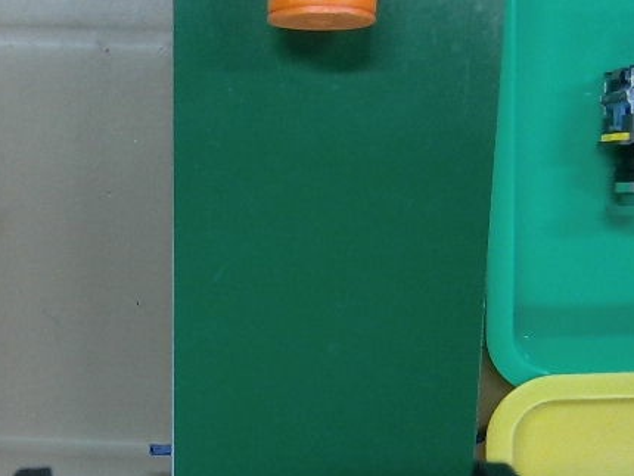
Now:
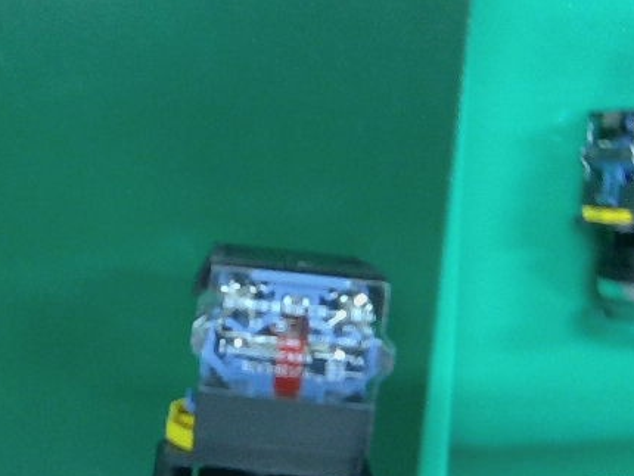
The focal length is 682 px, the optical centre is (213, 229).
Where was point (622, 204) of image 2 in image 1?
[624, 128]
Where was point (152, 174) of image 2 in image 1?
[332, 104]
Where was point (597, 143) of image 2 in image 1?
[609, 92]
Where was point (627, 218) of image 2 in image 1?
[626, 136]
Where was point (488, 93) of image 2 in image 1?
[534, 63]
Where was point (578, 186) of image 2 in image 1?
[600, 123]
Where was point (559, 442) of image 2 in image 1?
[596, 302]
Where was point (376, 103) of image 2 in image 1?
[454, 61]
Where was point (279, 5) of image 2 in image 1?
[399, 11]
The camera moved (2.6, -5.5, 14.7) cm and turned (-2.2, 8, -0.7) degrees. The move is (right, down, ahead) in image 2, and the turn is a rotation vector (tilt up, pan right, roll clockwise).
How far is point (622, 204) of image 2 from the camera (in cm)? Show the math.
Match in image 1: (624, 128)
Lens distortion: small
With the camera's turn undone = (624, 128) rotated by (2.2, -8, 0.7) degrees = (507, 113)
Parallax in x = 507 - 622 = -115 px
Pixels from centre = 507 - 213 = 294 px
Depth = (focal length × move right - pixels from centre × move ahead) / parallax = (682 × 2.6 - 294 × 14.7) / (-115) = (1773.2 - 4321.8) / (-115) = -2548.6 / (-115) = 22.2 cm
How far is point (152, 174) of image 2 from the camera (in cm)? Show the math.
Match in image 1: (332, 104)
Lens distortion: small
With the camera's turn undone = (332, 104) rotated by (2.2, -8, 0.7) degrees = (238, 80)
Parallax in y = 80 - 174 = -94 px
Pixels from centre = 80 - 229 = -149 px
Depth = (focal length × move down - pixels from centre × move ahead) / parallax = (682 × (-5.5) - (-149) × 14.7) / (-94) = (-3751 - (-2190.3)) / (-94) = -1560.7 / (-94) = 16.6 cm
